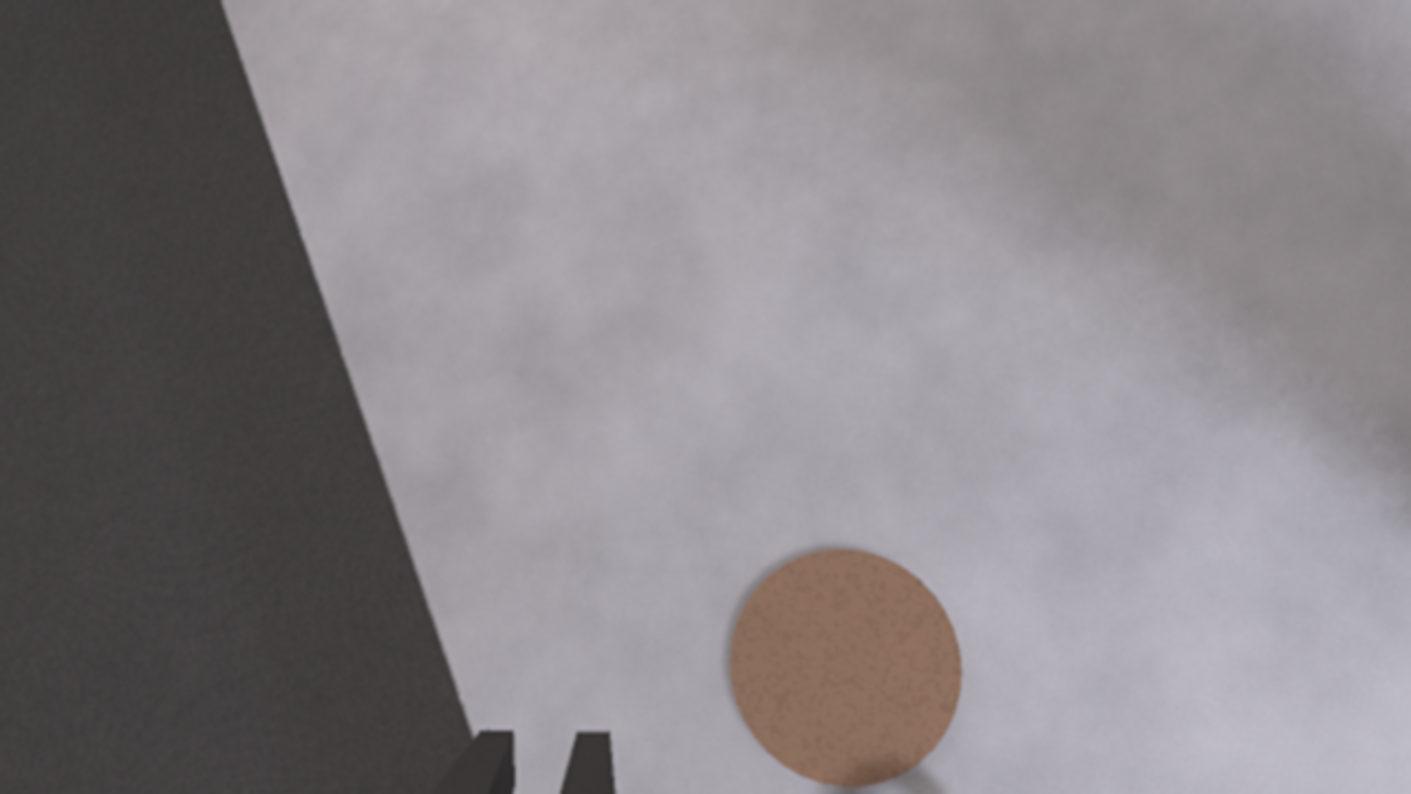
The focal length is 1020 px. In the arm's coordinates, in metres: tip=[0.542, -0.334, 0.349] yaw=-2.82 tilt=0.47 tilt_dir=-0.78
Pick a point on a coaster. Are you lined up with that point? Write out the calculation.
Coaster: pixel (845, 667)
Spot straight below the gripper: (827, 637)
Offset right in the image: about 0.008 m
Offset up in the image: about -0.012 m
Image right, in the arm's axes = (cos(yaw), sin(yaw)) = (cos(-2.82), sin(-2.82)) = (-0.949, -0.316)
Image up, in the arm's axes = (-sin(yaw), cos(yaw)) = (0.316, -0.949)
Move = offset right * image right + offset up * image up = 0.008 * (-0.949, -0.316) + (-0.012) * (0.316, -0.949) = (-0.011, 0.009) m
Goal = tip + move = (0.542, -0.334) + (-0.011, 0.009) = (0.531, -0.325) m
Distance to move = sqrt((-0.011)^2 + 0.009^2) = 0.014 m
Lined up (within 0.02 m)? 0.014 < 0.02, so yes
